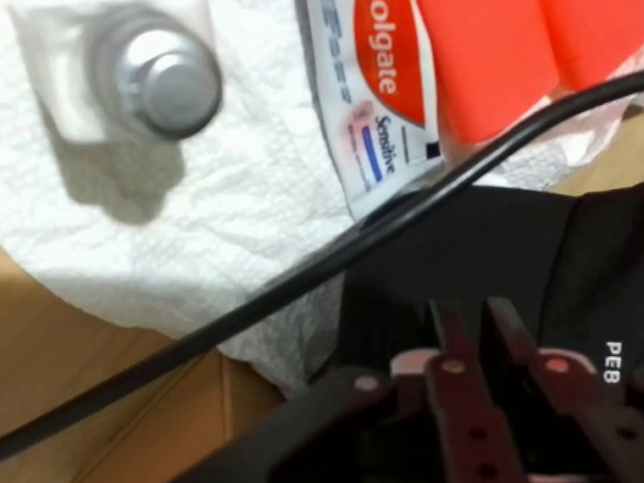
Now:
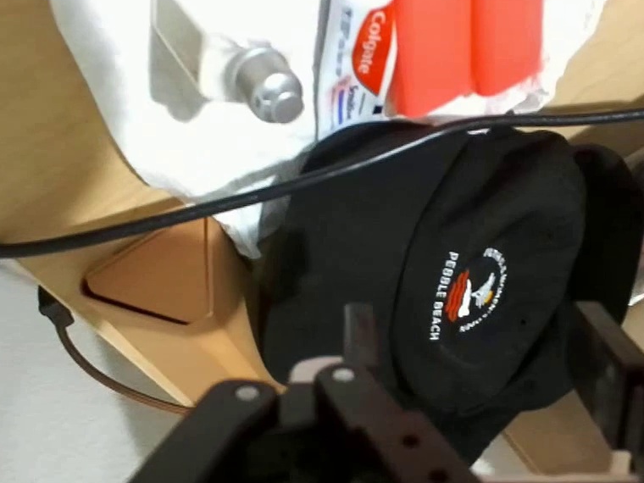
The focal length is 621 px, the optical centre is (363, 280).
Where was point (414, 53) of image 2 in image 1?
[454, 38]
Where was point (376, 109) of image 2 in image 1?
[430, 150]
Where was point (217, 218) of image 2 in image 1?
[227, 351]
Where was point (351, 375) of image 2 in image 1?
on the gripper
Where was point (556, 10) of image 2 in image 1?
out of view
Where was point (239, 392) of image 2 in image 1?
on the gripper
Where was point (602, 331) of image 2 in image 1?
on the gripper
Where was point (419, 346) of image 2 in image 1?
out of view
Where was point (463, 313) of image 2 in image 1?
out of view
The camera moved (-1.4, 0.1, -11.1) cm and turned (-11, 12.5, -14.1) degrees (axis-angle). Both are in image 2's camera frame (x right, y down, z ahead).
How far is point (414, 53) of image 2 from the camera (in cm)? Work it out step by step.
Same point in image 1: (454, 38)
Lens distortion: small
Corrected for the turn = (454, 38) rotated by (11, -12.5, 14.1) degrees = (397, -89)
Disparity in y = -89 - 53 = -142 px
Pixels from centre = -89 - 280 = -369 px
Depth = (focal length * move down - pixels from centre * move ahead) / disparity = (621 * 0.1 - (-369) * (-11.1)) / (-142) = (62.1 - 4095.9) / (-142) = -4033.8 / (-142) = 28.4 cm
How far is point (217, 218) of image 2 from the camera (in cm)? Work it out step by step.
Same point in image 1: (227, 351)
Lens distortion: small
Corrected for the turn = (227, 351) rotated by (11, -12.5, 14.1) degrees = (76, 177)
Disparity in x = 76 - 217 = -141 px
Pixels from centre = 76 - 363 = -287 px
Depth = (focal length * move right - pixels from centre * move ahead) / disparity = (621 * (-1.4) - (-287) * (-11.1)) / (-141) = (-869.4 - 3185.7) / (-141) = -4055.1 / (-141) = 28.8 cm
